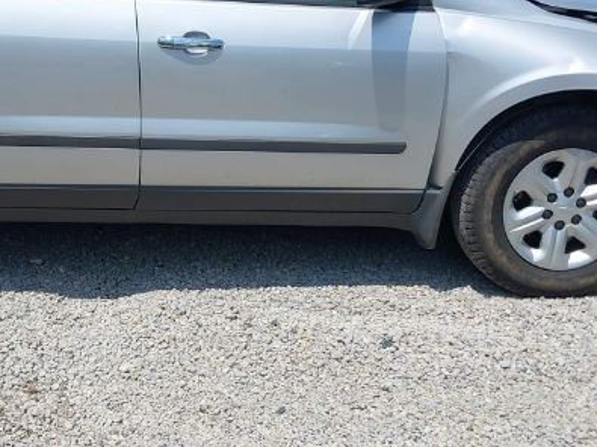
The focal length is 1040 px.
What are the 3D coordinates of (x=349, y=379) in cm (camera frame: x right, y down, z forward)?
(18, 55, 375)

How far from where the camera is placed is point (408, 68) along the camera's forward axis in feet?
13.5

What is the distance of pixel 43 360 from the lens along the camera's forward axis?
375 cm

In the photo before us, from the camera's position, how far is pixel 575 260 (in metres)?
4.41

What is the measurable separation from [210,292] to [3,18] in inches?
55.7

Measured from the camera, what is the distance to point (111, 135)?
402 cm

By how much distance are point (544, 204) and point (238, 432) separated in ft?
5.61

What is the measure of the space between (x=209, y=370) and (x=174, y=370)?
13 cm

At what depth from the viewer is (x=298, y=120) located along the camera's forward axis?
4.11m

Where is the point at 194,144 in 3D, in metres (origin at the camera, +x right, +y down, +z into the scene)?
(-0.41, -0.31, 4.08)

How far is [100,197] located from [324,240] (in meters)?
1.30

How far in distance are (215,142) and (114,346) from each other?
2.92 feet

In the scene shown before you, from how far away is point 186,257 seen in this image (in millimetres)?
4751

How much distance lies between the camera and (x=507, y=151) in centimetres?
426

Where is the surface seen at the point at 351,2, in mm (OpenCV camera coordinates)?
(202, -862, 4092)

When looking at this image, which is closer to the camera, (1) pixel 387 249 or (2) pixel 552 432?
(2) pixel 552 432

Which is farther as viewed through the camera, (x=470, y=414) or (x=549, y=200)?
(x=549, y=200)

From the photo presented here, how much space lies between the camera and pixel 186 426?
11.1 ft

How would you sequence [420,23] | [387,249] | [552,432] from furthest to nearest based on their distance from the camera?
[387,249] → [420,23] → [552,432]

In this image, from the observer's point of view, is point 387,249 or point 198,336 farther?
point 387,249

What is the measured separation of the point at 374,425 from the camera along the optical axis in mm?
3473

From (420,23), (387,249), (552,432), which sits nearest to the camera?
(552,432)

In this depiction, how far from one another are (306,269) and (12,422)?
1.71m
